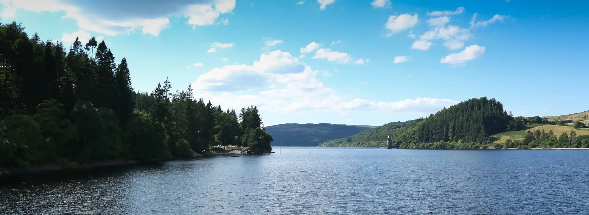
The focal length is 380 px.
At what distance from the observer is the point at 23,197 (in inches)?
2020

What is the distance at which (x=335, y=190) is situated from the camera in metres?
62.1

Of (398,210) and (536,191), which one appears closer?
(398,210)

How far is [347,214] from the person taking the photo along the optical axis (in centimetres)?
4353

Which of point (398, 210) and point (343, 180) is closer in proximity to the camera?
point (398, 210)

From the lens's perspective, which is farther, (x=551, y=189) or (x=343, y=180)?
(x=343, y=180)

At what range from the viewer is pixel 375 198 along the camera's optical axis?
54.2m

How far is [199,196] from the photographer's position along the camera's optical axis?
185 ft

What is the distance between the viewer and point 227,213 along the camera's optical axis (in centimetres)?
4369

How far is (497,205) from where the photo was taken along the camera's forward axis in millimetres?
49250

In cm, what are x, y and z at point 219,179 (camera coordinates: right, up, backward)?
(-1528, -1471, -7762)

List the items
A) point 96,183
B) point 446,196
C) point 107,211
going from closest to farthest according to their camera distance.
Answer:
1. point 107,211
2. point 446,196
3. point 96,183

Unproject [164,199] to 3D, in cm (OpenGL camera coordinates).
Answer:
(-1816, -1277, -5316)

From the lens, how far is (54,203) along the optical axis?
156 feet

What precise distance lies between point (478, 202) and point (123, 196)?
4922cm

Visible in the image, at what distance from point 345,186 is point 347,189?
453 cm

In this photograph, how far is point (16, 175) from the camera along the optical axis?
7825 centimetres

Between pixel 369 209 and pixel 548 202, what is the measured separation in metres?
24.5

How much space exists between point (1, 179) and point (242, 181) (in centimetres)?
4402

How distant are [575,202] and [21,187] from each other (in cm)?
8124

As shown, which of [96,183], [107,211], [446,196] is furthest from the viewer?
[96,183]

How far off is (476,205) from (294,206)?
2347 cm

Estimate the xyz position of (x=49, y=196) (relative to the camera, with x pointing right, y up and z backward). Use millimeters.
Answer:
(-33760, -12255, -52594)
